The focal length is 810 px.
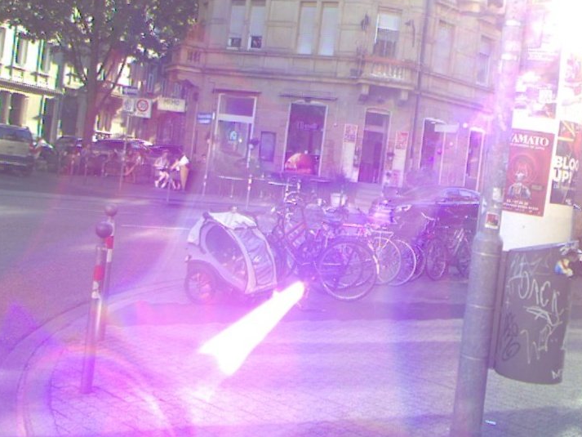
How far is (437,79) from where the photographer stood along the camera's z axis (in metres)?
32.0

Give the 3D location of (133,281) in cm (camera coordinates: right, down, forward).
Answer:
(-185, 72, 1006)

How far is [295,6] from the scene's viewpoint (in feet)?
106

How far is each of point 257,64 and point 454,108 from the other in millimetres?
8265

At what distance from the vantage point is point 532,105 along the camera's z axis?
11.5 m

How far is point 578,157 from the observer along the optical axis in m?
11.8

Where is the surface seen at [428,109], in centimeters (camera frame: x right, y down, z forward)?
(556, -422, 3182)

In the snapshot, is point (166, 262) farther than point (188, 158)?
No

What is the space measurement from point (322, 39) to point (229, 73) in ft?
14.1

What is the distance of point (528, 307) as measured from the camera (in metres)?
3.89

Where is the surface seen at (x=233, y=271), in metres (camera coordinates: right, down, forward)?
(-0.62, 0.56, 9.24)

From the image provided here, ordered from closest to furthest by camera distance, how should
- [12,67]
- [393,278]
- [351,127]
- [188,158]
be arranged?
[393,278]
[351,127]
[188,158]
[12,67]

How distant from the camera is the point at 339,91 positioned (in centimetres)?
3115

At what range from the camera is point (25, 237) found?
12.9m

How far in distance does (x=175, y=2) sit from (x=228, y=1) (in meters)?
6.42

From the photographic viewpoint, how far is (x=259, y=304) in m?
9.02

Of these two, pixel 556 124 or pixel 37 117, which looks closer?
pixel 556 124

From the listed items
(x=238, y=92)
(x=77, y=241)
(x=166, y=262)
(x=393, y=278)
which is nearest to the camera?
(x=393, y=278)

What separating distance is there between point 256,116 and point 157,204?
9205 mm

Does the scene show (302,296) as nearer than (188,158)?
Yes

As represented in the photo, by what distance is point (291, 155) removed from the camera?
1276 inches

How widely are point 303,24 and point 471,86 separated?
7.49m

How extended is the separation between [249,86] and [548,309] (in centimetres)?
3024
